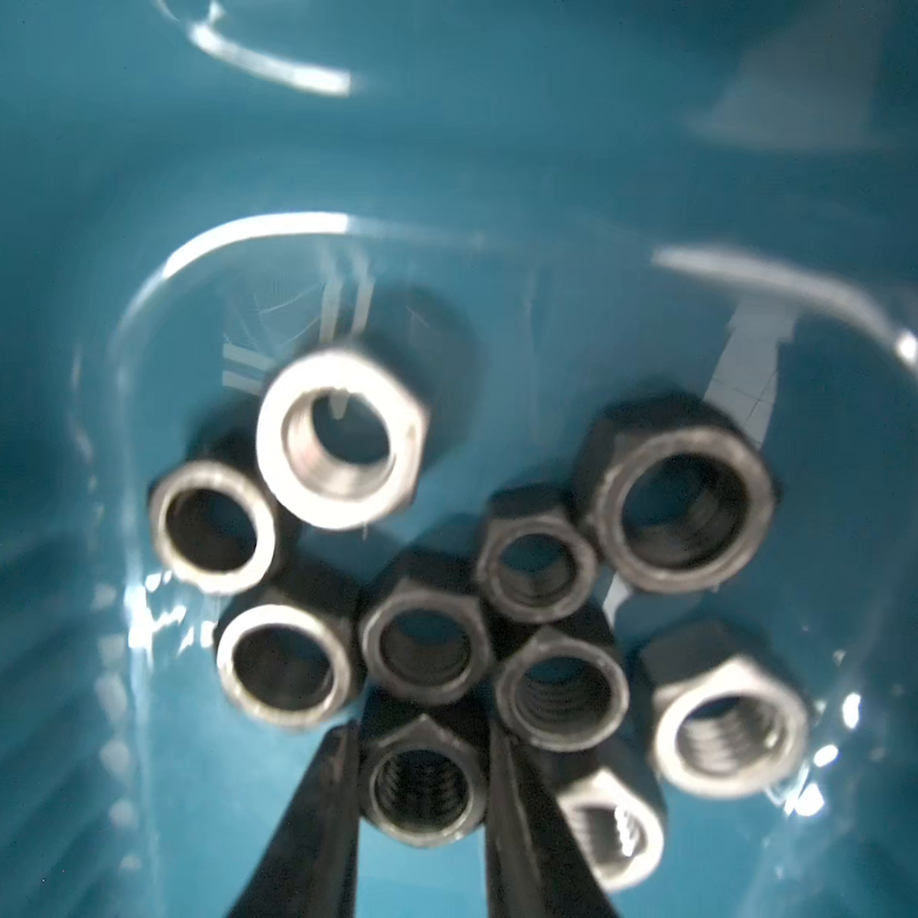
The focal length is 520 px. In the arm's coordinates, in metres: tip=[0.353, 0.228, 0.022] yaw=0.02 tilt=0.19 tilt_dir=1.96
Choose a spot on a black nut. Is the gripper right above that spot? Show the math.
Black nut: at (422, 782)
Spot straight below the gripper: (433, 752)
Offset right in the picture: about -0.001 m
Offset up in the picture: about -0.001 m
Picture right, in the arm's axes = (cos(yaw), sin(yaw)) = (cos(0.02), sin(0.02)) = (1.000, 0.020)
Picture up, in the arm's axes = (-sin(yaw), cos(yaw)) = (-0.020, 1.000)
Move = offset right * picture right + offset up * picture up = -0.001 * (1.000, 0.020) + (-0.001) * (-0.020, 1.000) = (-0.001, -0.001) m
Goal = tip + move = (0.353, 0.228) + (-0.001, -0.001) = (0.352, 0.227) m
Length of the move = sqrt((-0.001)^2 + (-0.001)^2) = 0.001 m
Lined up (within 0.02 m)? 0.001 < 0.02, so yes
